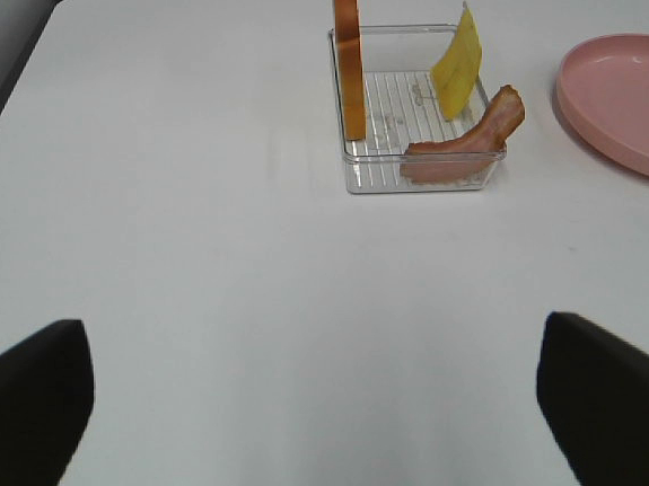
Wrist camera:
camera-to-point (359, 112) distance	49.0 cm.
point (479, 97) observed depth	53.2 cm.
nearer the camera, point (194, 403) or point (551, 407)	Point (551, 407).
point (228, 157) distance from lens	50.5 cm.
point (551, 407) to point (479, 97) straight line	45.9 cm.
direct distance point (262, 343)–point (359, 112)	22.2 cm.
